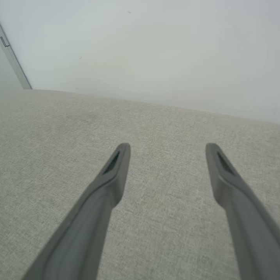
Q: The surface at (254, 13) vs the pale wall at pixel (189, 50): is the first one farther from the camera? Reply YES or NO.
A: NO.
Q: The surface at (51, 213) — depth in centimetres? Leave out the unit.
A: 20.5
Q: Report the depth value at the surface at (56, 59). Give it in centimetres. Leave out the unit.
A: 68.9
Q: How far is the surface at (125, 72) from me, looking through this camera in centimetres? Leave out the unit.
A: 57.4
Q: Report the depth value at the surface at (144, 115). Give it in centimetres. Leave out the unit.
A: 35.3
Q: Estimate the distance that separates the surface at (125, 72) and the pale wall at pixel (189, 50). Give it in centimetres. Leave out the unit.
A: 20.8
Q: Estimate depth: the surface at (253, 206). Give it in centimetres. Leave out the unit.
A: 6.4
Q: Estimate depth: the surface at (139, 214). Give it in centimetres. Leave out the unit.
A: 18.8
